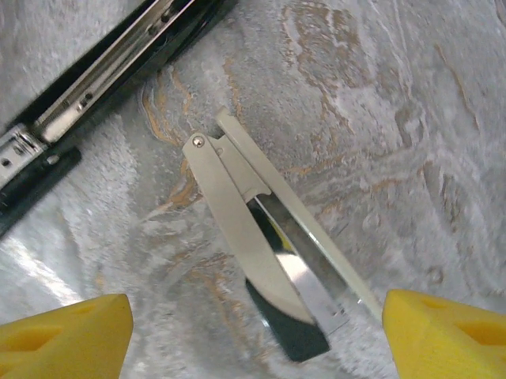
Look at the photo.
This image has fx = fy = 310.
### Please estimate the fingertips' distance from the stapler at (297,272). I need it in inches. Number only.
3.3

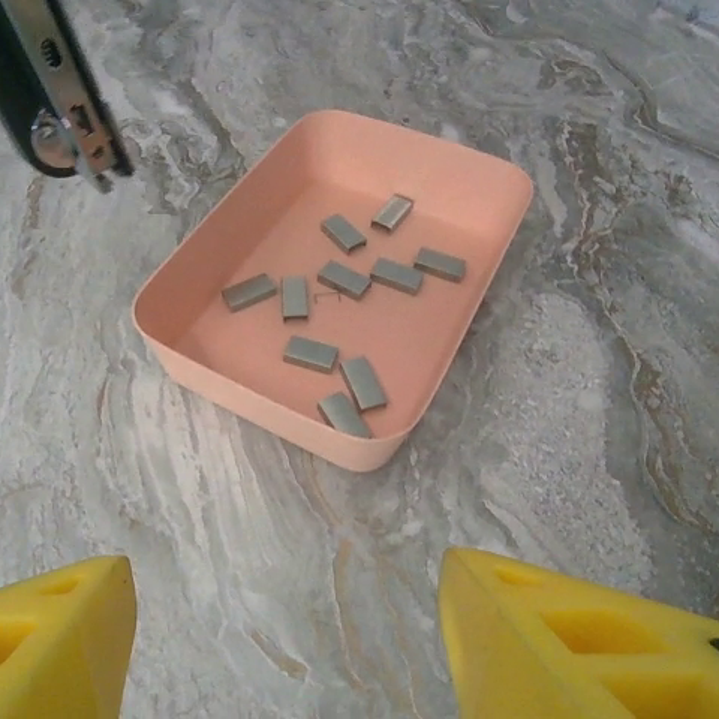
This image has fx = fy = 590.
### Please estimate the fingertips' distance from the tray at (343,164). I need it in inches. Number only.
11.7

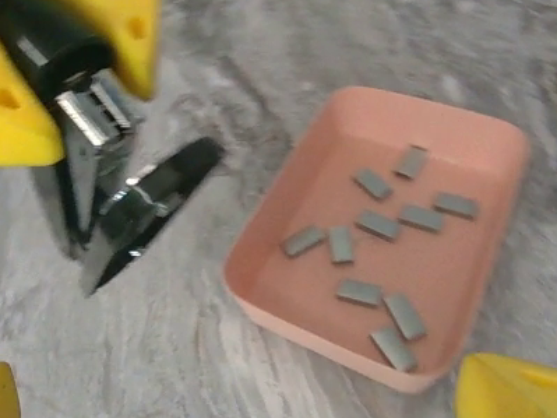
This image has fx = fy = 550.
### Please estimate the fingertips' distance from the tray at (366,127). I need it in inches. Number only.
13.1

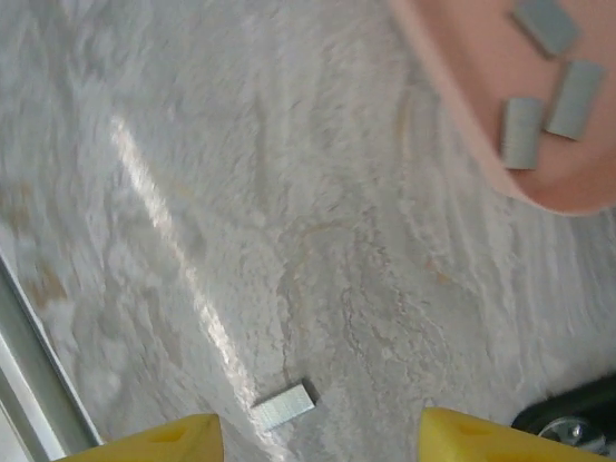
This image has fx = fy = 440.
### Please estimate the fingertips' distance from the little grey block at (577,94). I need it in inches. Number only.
6.0

